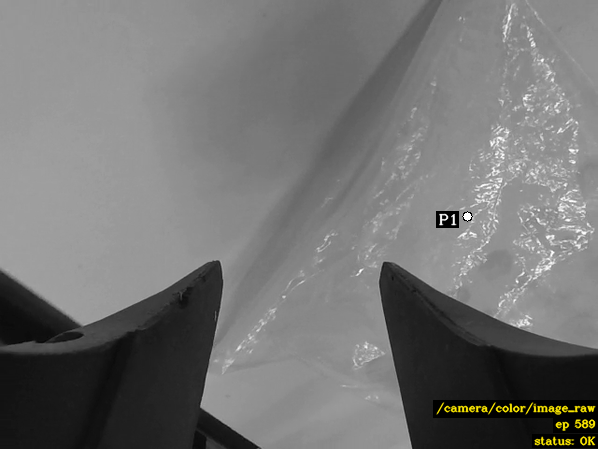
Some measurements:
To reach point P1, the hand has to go right.
